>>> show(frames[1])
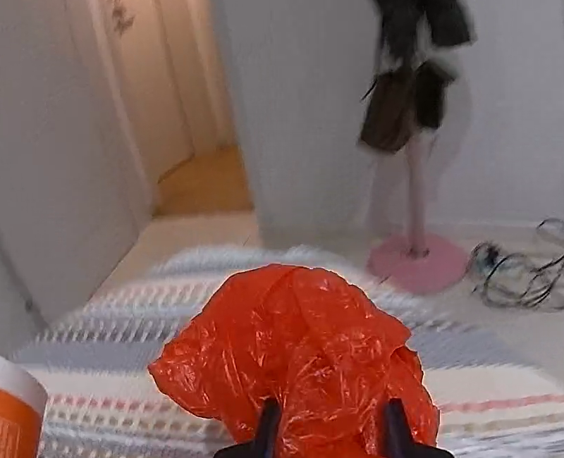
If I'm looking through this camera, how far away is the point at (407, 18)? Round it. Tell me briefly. Approximately 97 centimeters.
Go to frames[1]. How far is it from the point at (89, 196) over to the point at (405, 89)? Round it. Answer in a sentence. That's roughly 155 centimeters.
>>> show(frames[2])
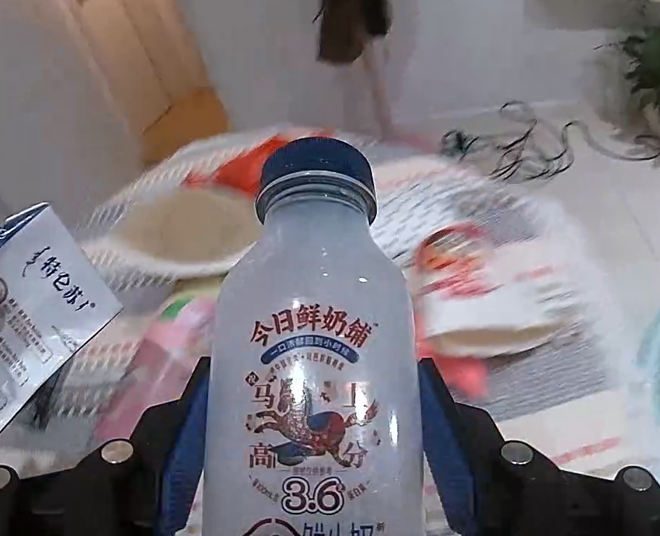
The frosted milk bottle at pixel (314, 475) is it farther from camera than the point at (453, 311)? no
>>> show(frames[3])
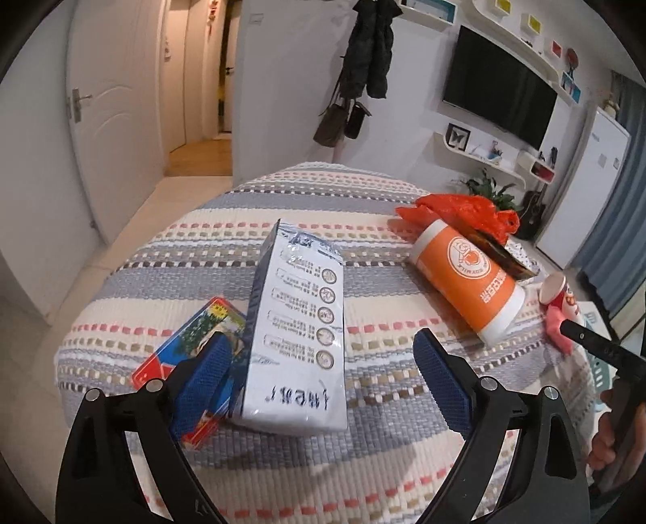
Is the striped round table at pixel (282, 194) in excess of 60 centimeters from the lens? no
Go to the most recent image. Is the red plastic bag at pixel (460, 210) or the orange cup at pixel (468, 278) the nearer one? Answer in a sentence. That would be the orange cup.
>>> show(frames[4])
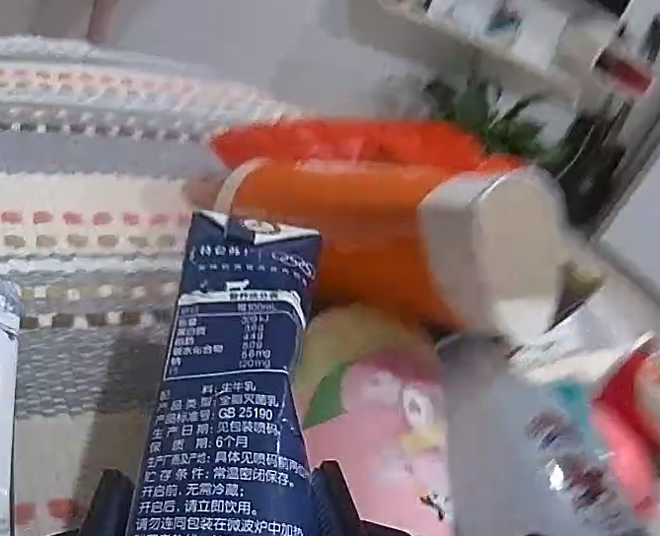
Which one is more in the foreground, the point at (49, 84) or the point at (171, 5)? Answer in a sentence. The point at (49, 84) is closest.
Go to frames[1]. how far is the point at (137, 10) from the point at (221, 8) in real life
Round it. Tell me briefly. Looks like 154 centimeters.
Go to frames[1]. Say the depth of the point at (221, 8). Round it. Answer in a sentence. The point at (221, 8) sits about 154 centimeters away.
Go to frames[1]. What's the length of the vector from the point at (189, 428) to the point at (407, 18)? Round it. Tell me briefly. Looks like 104 centimeters.
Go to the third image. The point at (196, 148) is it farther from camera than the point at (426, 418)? yes
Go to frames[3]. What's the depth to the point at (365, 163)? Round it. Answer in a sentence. It's 166 centimeters away.
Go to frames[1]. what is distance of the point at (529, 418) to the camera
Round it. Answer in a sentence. It's roughly 21 centimeters from the lens.
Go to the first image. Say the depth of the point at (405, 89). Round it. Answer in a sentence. It's roughly 120 centimeters from the lens.
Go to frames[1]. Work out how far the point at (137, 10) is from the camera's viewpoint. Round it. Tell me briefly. Looks like 267 centimeters.
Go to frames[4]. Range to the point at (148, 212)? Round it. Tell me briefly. Close to 26 centimeters.
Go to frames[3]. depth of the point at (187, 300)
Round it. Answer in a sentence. It's 18 centimeters away.
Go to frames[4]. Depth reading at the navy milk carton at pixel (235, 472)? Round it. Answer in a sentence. I'd estimate 10 centimeters.
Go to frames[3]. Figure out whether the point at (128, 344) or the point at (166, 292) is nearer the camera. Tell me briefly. The point at (128, 344), I think.
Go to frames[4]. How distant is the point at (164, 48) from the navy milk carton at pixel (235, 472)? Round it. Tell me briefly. About 175 centimeters apart.
